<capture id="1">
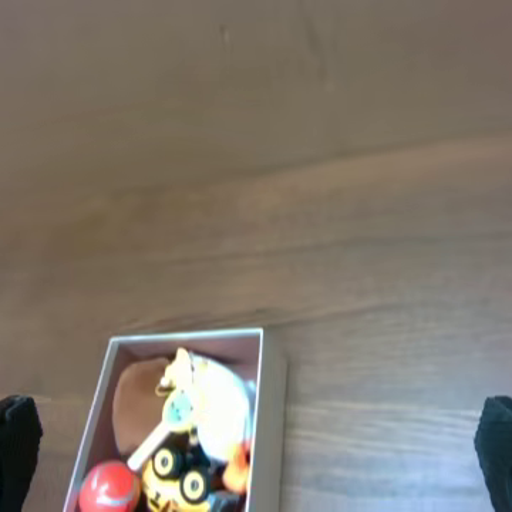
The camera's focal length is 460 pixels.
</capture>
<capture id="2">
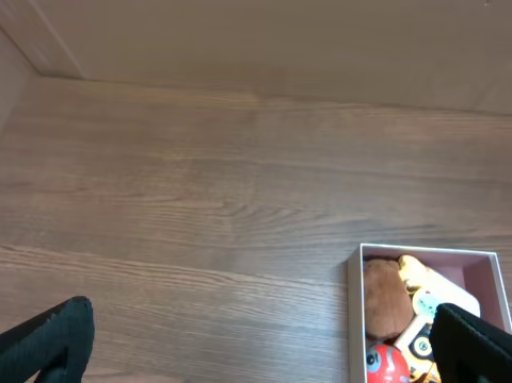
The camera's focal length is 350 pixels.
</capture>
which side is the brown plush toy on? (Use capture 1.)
Left
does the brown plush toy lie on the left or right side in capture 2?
Right
